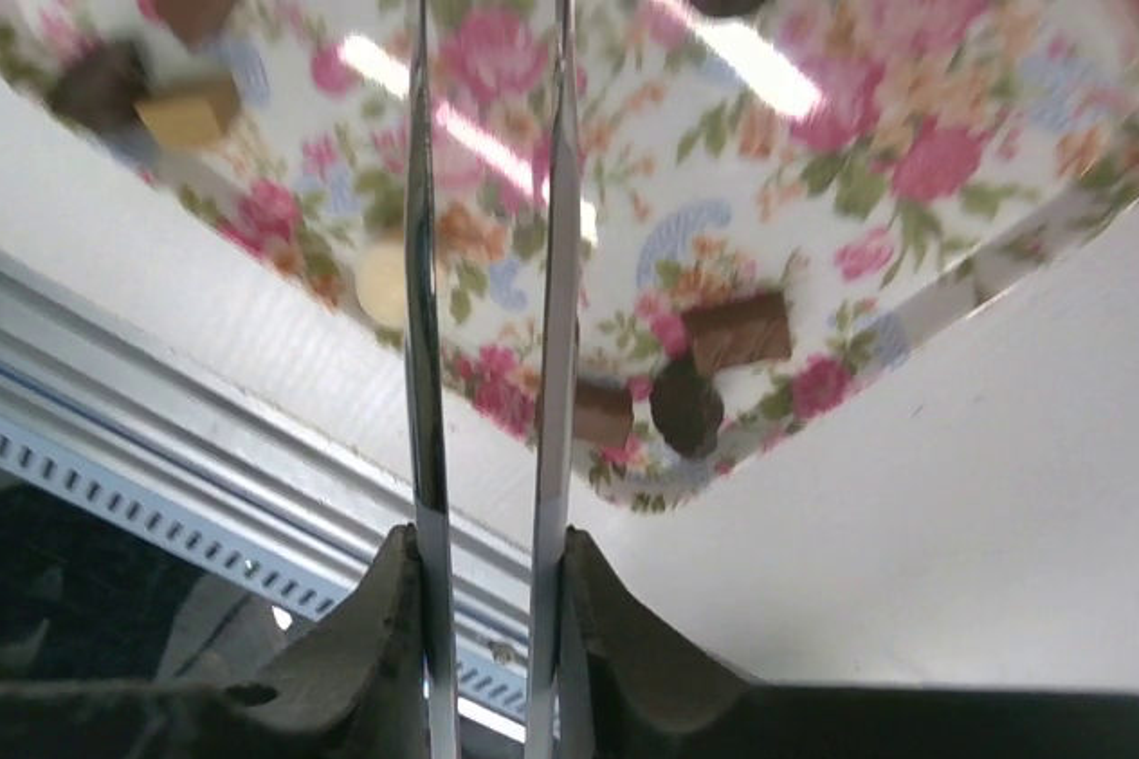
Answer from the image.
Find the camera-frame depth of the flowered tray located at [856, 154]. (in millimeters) 236 mm
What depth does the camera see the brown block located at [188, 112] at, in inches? 8.9 in
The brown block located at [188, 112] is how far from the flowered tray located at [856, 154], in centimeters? 20.1 cm
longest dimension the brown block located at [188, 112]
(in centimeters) 2.8 cm
